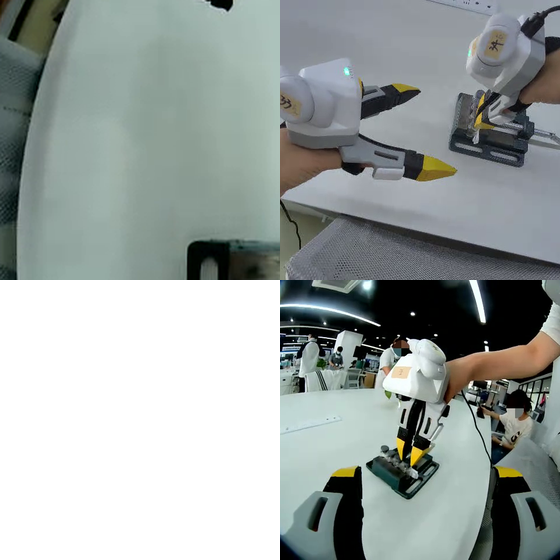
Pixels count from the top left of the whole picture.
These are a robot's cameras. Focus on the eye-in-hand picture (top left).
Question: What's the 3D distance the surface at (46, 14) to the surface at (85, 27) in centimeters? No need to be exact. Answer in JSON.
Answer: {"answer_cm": 134}

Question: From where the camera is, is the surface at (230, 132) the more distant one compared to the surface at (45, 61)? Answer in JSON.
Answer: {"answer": false}

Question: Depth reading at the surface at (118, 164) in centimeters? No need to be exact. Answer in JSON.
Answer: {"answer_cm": 22}

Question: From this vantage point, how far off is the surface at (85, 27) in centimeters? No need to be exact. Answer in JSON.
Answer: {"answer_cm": 28}

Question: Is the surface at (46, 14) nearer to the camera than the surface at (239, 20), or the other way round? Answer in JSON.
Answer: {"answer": "surface at (239, 20)"}

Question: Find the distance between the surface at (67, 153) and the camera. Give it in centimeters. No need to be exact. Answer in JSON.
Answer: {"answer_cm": 24}

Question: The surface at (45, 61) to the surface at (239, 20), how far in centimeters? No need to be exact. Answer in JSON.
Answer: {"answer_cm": 19}

